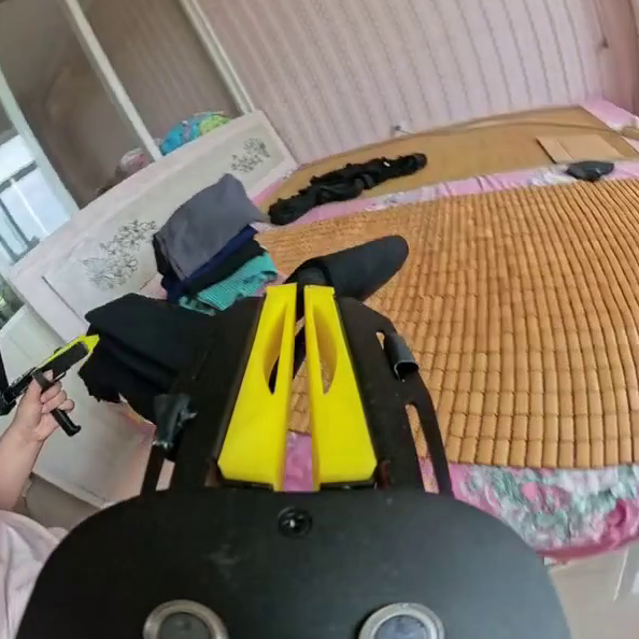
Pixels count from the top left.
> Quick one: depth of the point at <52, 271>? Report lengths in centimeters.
93.4 cm
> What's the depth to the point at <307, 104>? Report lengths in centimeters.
175.8 cm
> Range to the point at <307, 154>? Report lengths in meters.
2.035 m
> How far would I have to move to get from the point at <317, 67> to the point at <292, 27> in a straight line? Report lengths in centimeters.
33.7 cm
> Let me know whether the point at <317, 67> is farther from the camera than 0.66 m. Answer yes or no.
Yes
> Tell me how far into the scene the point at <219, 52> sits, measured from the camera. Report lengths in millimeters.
1550 mm
